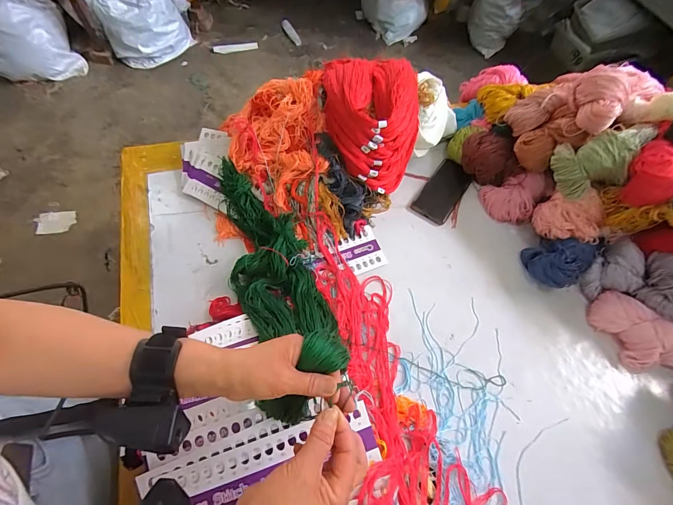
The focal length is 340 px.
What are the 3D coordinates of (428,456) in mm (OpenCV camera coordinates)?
(127, 283, 466)

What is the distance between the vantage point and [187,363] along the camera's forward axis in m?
0.29

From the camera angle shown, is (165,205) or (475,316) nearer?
(475,316)

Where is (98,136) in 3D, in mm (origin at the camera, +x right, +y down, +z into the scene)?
(-1111, -541, 1569)

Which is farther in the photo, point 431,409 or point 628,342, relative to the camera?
point 628,342

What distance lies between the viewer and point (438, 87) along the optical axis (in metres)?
0.74

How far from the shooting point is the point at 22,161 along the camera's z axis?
150.6cm

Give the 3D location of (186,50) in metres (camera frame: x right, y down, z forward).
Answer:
(-0.863, -1.163, 1.936)

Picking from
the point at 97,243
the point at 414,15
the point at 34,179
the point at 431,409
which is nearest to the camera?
the point at 431,409

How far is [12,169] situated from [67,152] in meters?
0.23

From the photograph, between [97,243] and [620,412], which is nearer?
[620,412]

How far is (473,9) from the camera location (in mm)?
2072

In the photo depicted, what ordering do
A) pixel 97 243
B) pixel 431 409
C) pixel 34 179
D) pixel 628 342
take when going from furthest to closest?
pixel 34 179, pixel 97 243, pixel 628 342, pixel 431 409

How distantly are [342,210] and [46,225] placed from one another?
53.97 inches

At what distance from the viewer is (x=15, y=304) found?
289 mm

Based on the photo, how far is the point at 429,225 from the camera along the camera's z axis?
67.3 cm

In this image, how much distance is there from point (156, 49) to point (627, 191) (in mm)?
2164

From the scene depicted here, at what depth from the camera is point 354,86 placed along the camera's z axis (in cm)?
60.5

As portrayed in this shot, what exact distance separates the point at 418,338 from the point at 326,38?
208.9 cm

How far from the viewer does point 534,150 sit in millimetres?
646

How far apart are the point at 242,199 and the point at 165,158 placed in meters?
0.24

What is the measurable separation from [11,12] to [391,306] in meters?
2.21

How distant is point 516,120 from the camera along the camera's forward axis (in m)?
0.66
